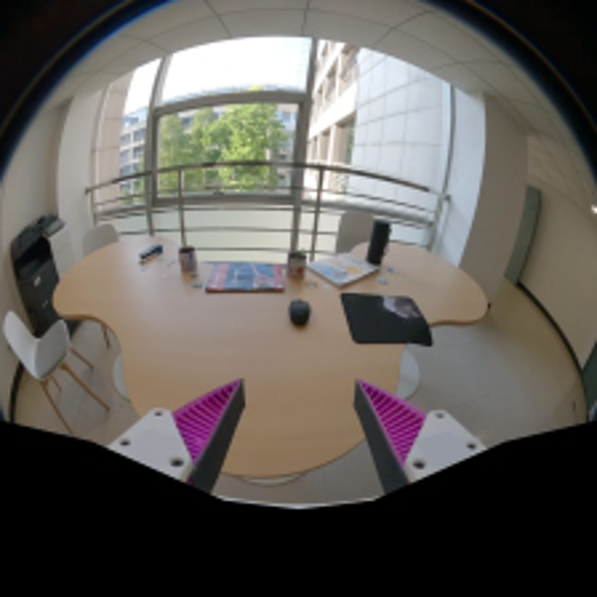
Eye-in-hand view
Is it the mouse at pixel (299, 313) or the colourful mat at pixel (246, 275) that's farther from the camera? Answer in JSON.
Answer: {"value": "colourful mat"}
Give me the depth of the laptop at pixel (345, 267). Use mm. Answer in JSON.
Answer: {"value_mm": 972}
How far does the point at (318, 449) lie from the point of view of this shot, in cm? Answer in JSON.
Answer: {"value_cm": 36.5}
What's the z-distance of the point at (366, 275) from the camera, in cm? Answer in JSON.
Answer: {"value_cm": 95.3}
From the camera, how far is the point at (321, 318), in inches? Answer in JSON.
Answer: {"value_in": 27.5}
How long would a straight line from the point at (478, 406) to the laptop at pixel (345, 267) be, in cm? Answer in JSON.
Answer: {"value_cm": 146.7}
